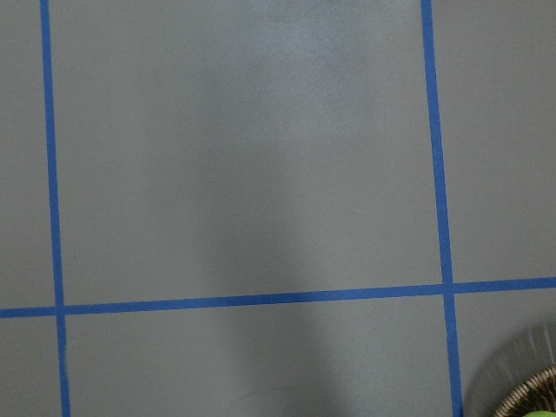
The depth of the spot at pixel column 25, row 233 is 0.433 m.
Along the camera's viewing axis, the spot at pixel column 521, row 215 is 0.380 m out.
From where the picture was taken, the spot at pixel column 130, row 234 is about 0.421 m away.
